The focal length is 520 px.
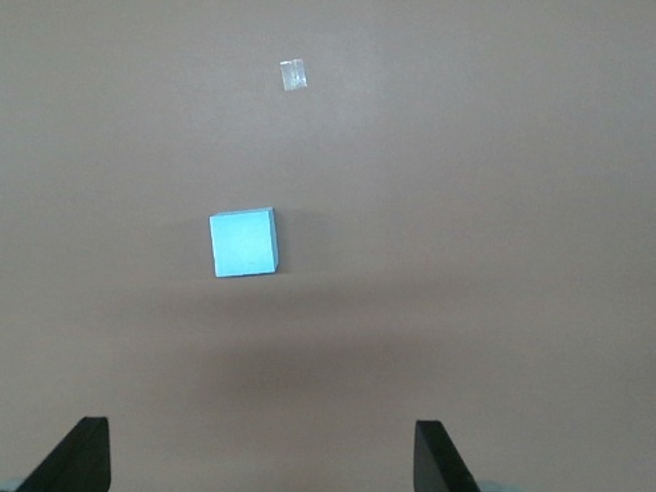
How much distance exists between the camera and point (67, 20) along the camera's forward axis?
0.52 meters

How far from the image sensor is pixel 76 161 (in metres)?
0.55

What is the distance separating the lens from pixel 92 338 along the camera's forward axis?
0.58 meters

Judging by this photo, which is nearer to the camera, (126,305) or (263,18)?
(263,18)

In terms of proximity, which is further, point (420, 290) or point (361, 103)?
point (420, 290)

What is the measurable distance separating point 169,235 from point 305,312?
0.17 m

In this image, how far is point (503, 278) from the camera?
580 millimetres

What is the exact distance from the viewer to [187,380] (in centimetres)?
59.0

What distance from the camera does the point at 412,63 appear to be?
539 millimetres

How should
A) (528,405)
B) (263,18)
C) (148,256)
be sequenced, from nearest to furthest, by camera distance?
(263,18) < (148,256) < (528,405)

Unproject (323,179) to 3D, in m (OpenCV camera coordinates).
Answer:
(-0.005, -0.071, 0.557)

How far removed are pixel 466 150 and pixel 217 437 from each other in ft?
1.41

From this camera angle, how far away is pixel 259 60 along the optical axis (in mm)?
535

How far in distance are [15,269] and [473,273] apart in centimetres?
51.3

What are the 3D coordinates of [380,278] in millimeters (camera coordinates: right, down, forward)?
(56, 36, 576)

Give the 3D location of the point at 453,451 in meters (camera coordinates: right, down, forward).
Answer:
(0.031, 0.051, 0.133)

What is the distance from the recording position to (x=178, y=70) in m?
0.53

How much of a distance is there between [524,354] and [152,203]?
0.45 m

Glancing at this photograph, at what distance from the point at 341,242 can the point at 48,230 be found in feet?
1.07

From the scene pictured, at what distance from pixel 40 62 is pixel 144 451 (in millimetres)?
454

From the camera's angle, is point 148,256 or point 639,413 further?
point 639,413

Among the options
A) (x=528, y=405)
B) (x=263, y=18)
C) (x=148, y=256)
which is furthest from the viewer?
(x=528, y=405)

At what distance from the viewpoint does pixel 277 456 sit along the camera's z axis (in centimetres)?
60.7
